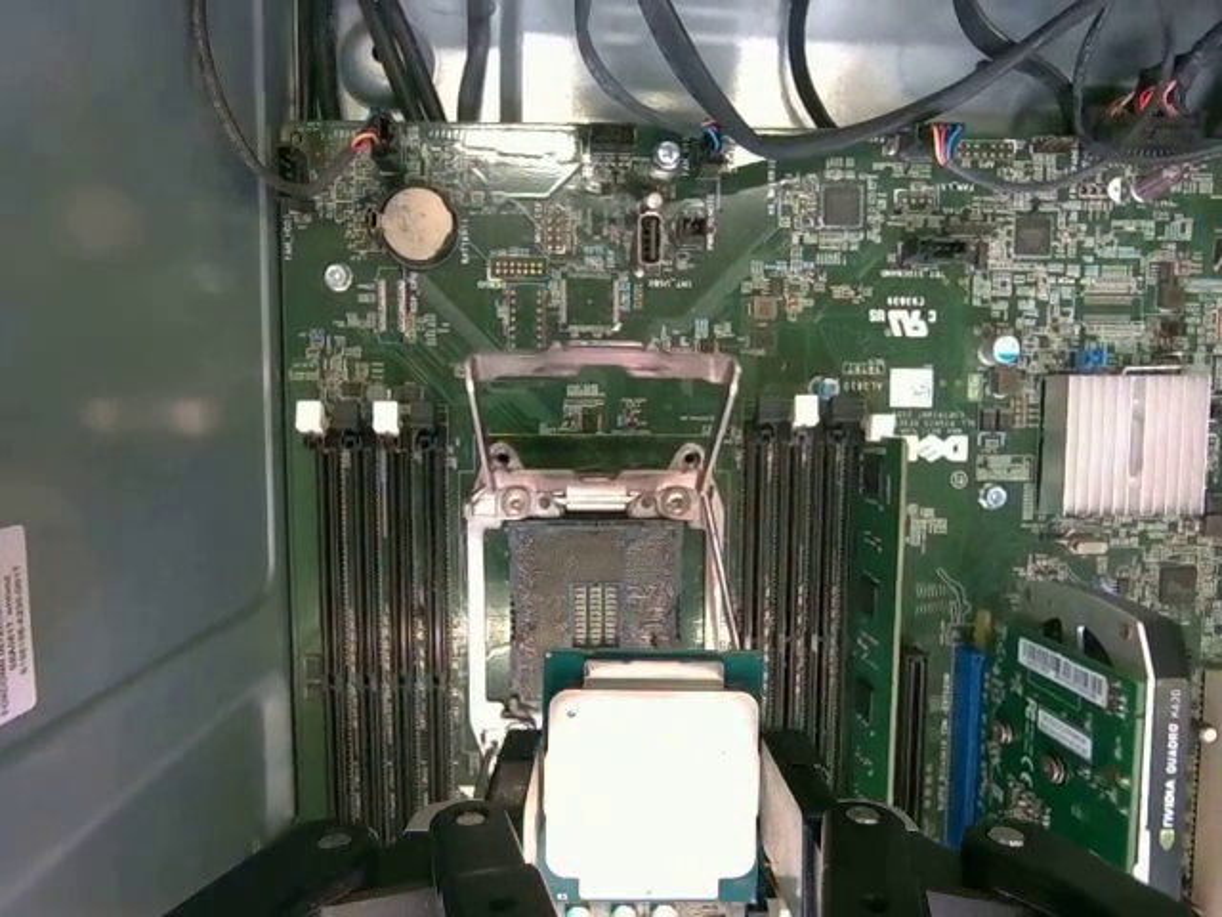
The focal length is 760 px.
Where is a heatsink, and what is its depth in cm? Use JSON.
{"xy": [1127, 438], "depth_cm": 22.0}
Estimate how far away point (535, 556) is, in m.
0.223
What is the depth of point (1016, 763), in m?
0.206
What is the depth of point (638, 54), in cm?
23.0
